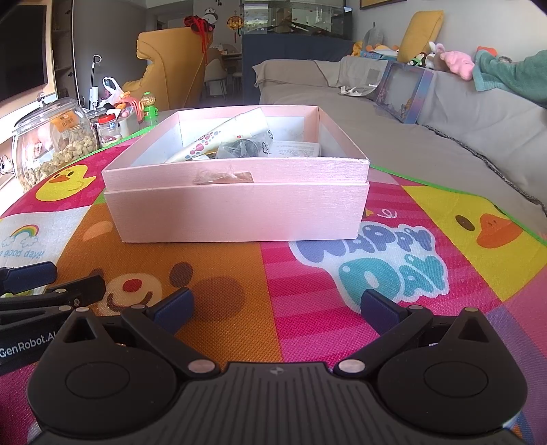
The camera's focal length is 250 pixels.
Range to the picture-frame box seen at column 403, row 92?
Depth: 37.5 inches.

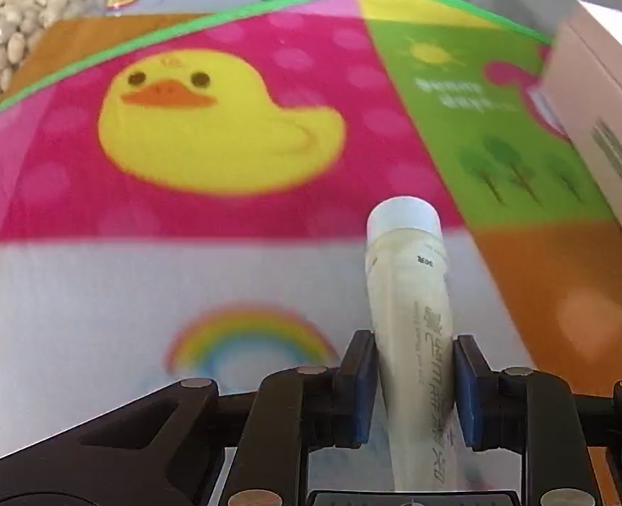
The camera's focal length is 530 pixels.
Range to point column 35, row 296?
Depth: 6.8 inches.

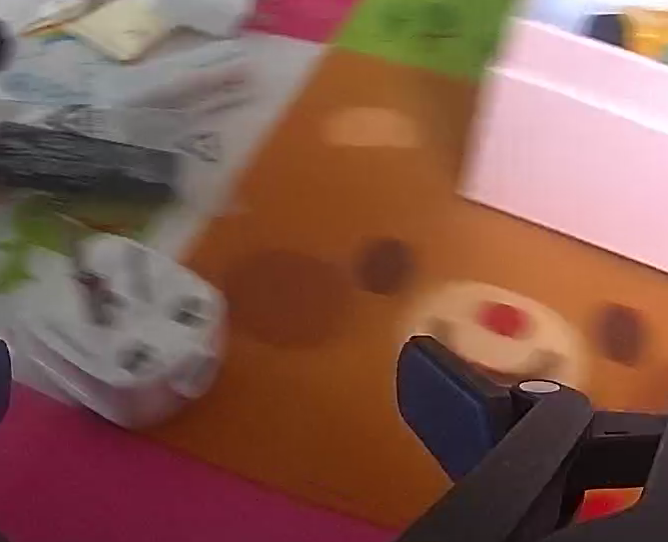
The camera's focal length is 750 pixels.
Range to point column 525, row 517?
Depth: 2.8 inches.

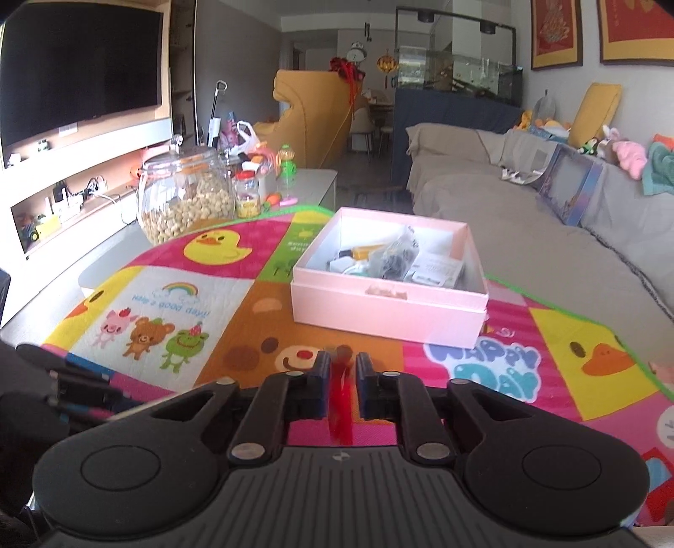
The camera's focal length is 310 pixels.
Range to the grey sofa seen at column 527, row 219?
Depth: 36.5 inches.

